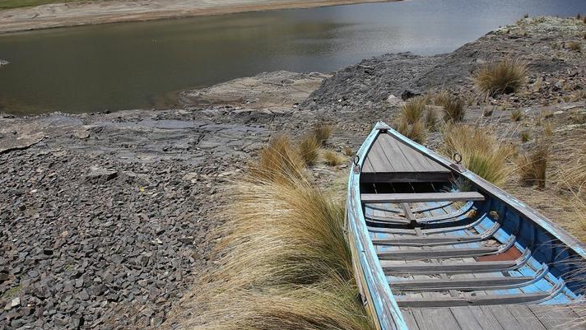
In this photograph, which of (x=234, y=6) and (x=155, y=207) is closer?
(x=155, y=207)

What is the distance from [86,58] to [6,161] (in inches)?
767

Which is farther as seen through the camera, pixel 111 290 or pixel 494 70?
pixel 494 70

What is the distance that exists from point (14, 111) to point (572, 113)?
57.1 ft

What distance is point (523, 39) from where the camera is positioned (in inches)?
747

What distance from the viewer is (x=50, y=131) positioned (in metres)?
10.9

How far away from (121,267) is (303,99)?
40.1 feet

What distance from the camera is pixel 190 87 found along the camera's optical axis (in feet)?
62.4

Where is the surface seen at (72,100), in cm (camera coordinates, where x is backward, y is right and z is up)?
(-1746, -910, 265)

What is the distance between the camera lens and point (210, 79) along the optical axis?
20.4m

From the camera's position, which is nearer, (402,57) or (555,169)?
(555,169)

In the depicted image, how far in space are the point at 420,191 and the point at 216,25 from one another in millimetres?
37916

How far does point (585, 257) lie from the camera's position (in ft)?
10.7

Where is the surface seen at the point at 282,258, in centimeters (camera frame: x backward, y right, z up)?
(-423, -11, -88)

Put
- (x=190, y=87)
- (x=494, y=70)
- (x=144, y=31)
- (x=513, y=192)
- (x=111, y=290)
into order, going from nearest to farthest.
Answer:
1. (x=111, y=290)
2. (x=513, y=192)
3. (x=494, y=70)
4. (x=190, y=87)
5. (x=144, y=31)

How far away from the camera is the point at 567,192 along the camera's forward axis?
5.74 meters

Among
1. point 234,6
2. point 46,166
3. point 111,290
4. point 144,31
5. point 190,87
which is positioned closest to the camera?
point 111,290

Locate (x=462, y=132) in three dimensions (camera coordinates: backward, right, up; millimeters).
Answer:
(-7737, 2782, 544)

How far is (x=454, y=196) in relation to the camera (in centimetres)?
488

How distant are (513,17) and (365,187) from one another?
1539 inches

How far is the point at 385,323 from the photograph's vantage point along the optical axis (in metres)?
2.91

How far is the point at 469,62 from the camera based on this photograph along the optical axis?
1642cm

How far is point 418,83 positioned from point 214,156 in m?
9.08
